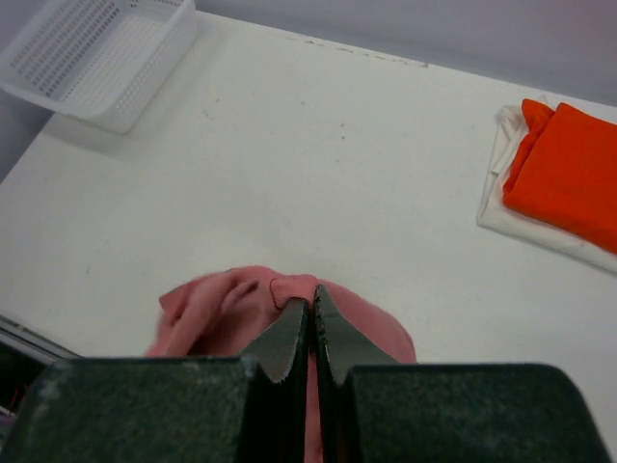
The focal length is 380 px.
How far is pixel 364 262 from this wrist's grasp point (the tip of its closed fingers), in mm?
436

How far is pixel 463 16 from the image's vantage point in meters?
0.628

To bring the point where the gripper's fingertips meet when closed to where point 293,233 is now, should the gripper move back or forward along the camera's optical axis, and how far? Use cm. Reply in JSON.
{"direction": "forward", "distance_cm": 45.7}

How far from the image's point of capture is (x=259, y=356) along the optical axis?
7.9 centimetres

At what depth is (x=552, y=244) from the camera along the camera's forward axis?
543 millimetres

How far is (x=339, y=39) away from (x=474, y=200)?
0.423m

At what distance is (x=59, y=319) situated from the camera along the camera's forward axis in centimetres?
59.1

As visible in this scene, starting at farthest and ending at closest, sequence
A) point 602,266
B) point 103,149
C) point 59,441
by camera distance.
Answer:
point 103,149 > point 602,266 > point 59,441

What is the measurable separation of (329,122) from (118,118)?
1.211ft

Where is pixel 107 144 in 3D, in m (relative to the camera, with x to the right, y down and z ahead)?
(-0.393, -0.176, 0.708)

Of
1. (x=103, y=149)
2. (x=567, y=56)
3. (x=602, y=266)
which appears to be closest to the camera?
(x=602, y=266)

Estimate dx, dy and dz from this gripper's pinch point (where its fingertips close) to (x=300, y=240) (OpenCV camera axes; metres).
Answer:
(-0.024, -0.013, 0.452)

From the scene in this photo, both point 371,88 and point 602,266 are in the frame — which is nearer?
point 602,266

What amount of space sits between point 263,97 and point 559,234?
0.545m

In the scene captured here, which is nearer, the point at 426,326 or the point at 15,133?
the point at 426,326

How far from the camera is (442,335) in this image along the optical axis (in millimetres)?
530

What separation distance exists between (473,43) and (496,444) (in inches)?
30.57

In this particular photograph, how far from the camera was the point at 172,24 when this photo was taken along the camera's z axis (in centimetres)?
66.5

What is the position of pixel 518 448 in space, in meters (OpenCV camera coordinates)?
(0.016, 0.016, 0.029)

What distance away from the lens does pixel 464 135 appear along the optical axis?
64.3 cm

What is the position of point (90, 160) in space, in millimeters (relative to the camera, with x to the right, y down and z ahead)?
(-420, -143, 698)

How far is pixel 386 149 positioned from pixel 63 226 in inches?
22.60

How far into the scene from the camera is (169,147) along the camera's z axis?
2.270 ft

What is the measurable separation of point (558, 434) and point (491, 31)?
75.7 cm

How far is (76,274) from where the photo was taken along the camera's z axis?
61.7cm

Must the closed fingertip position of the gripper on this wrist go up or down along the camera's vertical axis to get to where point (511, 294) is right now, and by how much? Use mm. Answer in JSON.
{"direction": "down", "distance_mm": 64}

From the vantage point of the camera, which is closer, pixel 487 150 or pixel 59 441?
pixel 59 441
